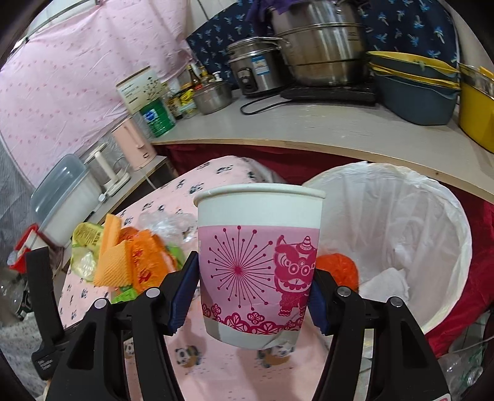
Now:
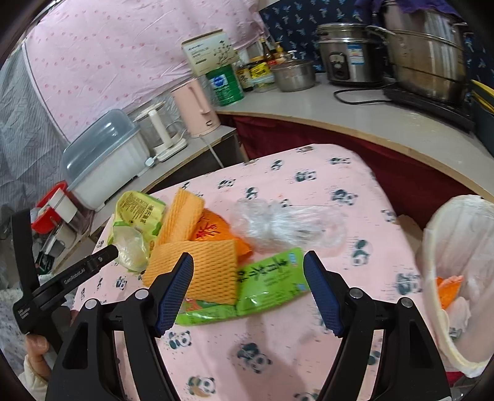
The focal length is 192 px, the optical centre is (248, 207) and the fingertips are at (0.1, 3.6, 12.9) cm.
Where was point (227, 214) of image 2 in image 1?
[141, 228]
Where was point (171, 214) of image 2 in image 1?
[104, 233]
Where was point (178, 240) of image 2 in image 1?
[109, 250]
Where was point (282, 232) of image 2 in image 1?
[165, 234]
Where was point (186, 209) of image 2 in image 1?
[112, 227]
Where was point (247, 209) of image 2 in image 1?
[146, 221]
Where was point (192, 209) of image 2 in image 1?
[115, 227]
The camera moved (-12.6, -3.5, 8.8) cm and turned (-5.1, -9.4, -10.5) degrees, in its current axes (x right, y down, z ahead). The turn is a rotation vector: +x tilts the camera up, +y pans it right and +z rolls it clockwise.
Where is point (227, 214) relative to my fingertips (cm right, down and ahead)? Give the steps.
In image 1: (141, 228)
Lens distortion: too large to triangulate
Depth ≈ 31.2 cm
Right of the camera = (x − centre x) × depth ÷ focal length = (227 − 248) × 31.2 ÷ 192 = -3.4 cm
Down from the camera = (y − centre y) × depth ÷ focal length = (214 − 207) × 31.2 ÷ 192 = 1.1 cm
Offset = (right, down, depth) − fingertips = (-3.4, 1.1, 31.2) − (0.1, 3.6, 12.9) = (-3.5, -2.5, 18.3) cm
Between the fingers? no
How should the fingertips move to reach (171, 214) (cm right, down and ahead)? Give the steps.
In image 1: (104, 233)
Lens distortion: too large to triangulate
Depth ≈ 26.4 cm
Right of the camera ≈ -11.2 cm
Down from the camera ≈ 1.1 cm
Offset = (right, down, depth) − fingertips = (-11.2, 1.1, 26.4) − (0.1, 3.6, 12.9) = (-11.3, -2.5, 13.5) cm
Between the fingers? no
